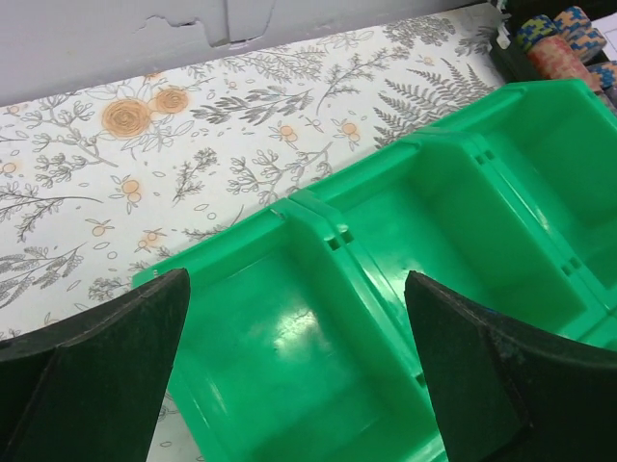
The distance from the camera to the surface at (388, 235) comes out to 313 millimeters.
Judging by eye, the surface at (120, 155) is 309 millimeters from the camera.
Relative to the camera, the surface at (157, 178) sits at a depth of 307 millimeters.
Measured point to point, the surface at (418, 209) and the surface at (120, 155) are 253 millimeters apart.
